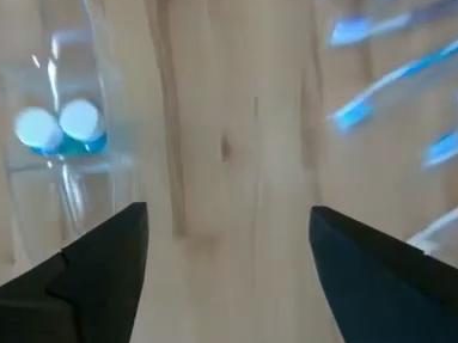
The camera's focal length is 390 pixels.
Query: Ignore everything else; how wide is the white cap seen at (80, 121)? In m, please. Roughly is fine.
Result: 0.03 m
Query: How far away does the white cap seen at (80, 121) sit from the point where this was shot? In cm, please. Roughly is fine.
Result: 27 cm
